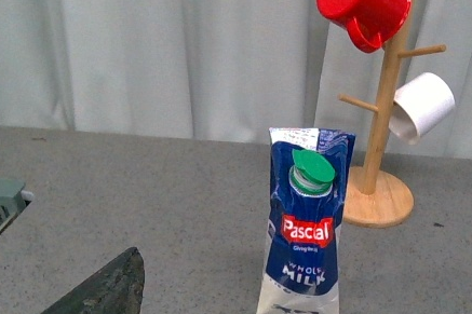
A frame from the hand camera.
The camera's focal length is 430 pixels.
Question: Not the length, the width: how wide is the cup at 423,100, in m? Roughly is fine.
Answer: About 0.06 m, judging by the image.

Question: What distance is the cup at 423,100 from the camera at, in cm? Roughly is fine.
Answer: Around 52 cm.

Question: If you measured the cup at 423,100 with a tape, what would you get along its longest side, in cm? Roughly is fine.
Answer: It's about 9 cm long.

